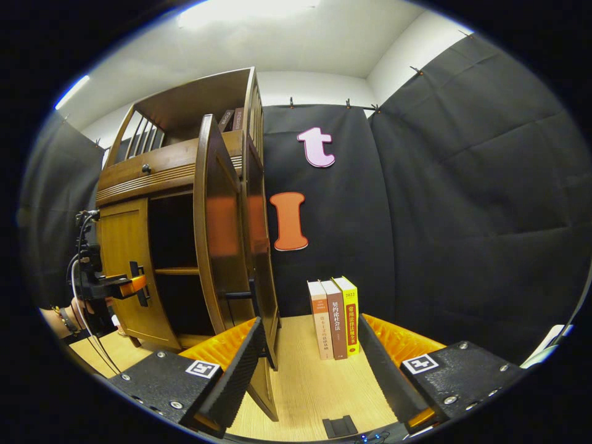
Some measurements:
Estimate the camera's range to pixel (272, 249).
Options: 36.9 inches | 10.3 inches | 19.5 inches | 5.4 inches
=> 36.9 inches
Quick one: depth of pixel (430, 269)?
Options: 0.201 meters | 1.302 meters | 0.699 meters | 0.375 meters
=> 0.699 meters
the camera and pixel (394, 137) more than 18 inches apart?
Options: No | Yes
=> Yes
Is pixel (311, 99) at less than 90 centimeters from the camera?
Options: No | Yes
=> No
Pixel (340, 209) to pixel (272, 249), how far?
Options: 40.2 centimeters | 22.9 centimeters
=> 40.2 centimeters
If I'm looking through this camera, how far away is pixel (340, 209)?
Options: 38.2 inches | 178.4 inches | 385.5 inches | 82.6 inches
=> 38.2 inches
